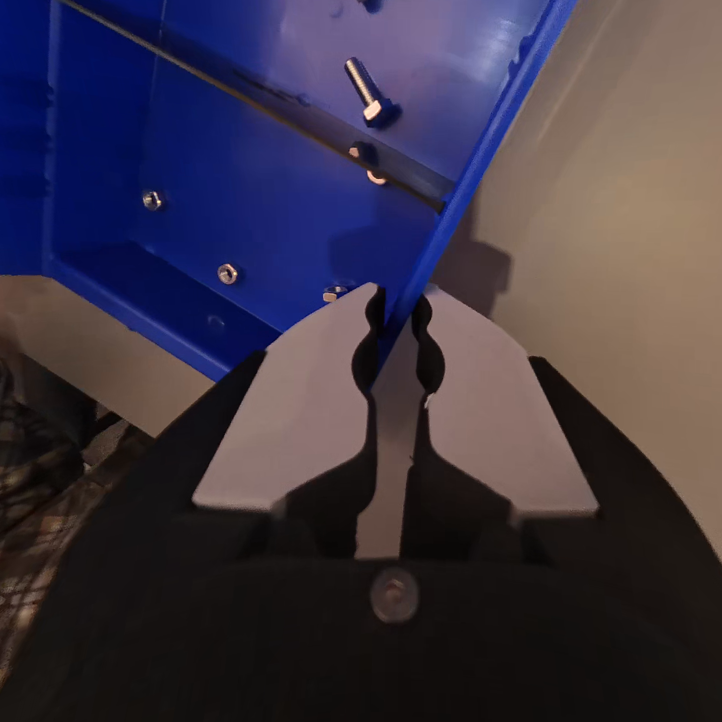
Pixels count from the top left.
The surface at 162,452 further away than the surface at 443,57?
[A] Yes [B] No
[B]
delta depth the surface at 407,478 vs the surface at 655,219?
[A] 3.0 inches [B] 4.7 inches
[B]
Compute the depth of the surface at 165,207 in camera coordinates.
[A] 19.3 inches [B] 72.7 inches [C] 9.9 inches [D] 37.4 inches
[C]
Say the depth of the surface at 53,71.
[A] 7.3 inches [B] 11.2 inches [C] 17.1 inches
[A]
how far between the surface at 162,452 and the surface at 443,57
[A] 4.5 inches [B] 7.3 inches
[B]
